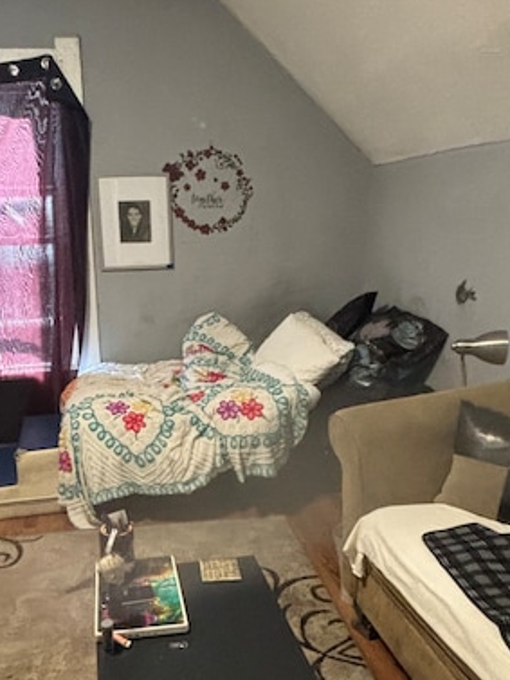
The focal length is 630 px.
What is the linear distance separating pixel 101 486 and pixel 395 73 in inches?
85.9

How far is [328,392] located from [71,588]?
1531 mm

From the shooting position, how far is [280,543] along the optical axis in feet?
8.47

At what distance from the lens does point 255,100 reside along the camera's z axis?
12.2 feet

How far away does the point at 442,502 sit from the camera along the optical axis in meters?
2.05

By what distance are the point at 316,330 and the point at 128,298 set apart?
1.16 m

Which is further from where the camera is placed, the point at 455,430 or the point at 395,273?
the point at 395,273

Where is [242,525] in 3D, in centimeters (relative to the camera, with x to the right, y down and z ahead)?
(-7, 83, 272)

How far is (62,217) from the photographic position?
344 cm

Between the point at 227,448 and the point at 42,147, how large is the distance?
1934 mm

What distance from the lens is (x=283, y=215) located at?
152 inches

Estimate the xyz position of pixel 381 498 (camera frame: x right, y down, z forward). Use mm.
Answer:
(394, 522, 2055)

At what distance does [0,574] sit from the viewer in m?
2.31

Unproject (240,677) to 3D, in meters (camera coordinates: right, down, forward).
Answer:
(-0.04, 0.74, 1.33)

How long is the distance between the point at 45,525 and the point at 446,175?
2434 mm

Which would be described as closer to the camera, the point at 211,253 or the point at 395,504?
the point at 395,504

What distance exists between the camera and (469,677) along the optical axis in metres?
1.50

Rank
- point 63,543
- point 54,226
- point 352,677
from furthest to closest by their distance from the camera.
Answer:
1. point 54,226
2. point 63,543
3. point 352,677

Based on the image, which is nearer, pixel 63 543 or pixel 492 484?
pixel 492 484

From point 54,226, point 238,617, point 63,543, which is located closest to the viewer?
point 238,617

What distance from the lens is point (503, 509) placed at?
1939mm

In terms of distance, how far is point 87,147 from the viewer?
11.5 feet

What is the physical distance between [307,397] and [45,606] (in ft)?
4.64
